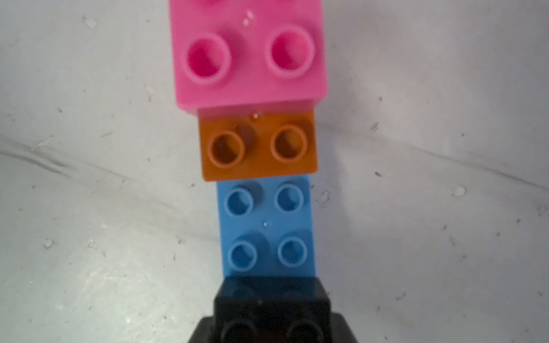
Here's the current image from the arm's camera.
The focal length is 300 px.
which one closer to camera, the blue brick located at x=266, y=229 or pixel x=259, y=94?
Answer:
pixel x=259, y=94
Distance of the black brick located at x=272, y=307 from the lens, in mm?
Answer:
around 81 mm
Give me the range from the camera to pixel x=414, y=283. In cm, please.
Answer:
around 12 cm
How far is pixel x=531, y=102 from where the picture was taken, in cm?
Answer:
around 12 cm
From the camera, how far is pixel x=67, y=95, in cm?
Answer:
around 11 cm
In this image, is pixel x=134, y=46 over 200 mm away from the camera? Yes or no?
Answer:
no
